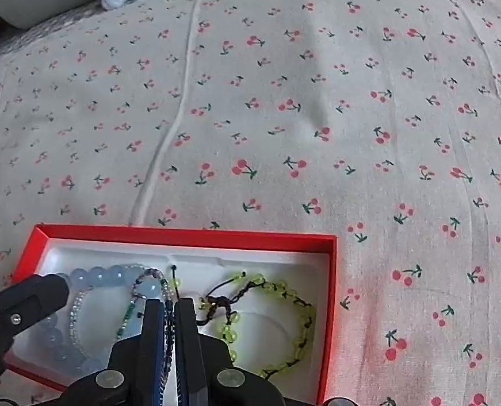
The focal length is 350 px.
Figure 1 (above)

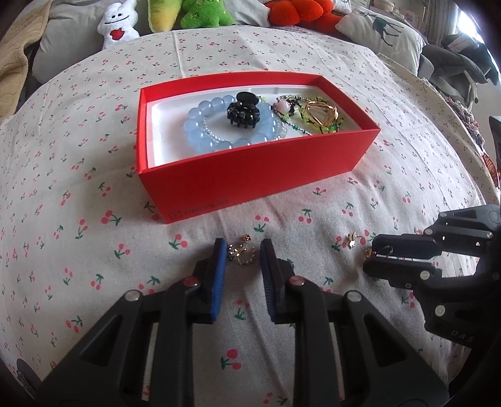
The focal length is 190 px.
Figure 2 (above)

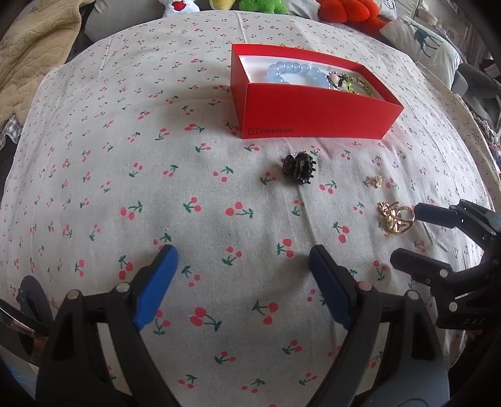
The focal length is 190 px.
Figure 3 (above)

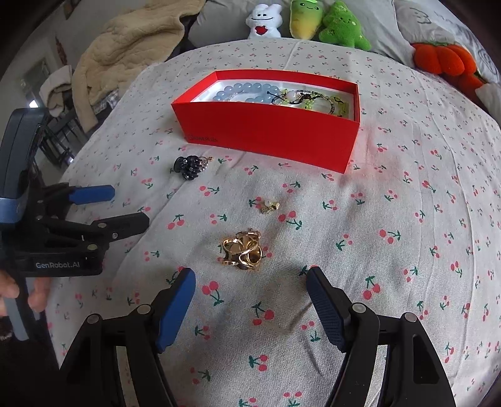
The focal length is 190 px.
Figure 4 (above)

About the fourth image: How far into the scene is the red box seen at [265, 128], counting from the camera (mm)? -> Depth: 150 millimeters.
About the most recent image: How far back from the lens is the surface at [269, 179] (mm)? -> That's 160 millimeters.
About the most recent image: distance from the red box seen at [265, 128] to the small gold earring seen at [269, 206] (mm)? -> Somewhere around 67 millimeters.
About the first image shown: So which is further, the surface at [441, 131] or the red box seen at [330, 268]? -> It would be the surface at [441, 131].
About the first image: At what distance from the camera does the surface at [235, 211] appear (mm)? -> 232 millimeters or so.
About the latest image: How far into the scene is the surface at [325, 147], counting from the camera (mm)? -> I'd say 140 millimeters.
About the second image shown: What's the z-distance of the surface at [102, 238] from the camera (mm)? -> 107 millimeters from the camera.
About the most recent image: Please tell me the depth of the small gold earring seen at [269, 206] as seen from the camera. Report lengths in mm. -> Looks like 147 millimeters.
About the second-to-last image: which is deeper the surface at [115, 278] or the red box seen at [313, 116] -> The red box seen at [313, 116] is more distant.
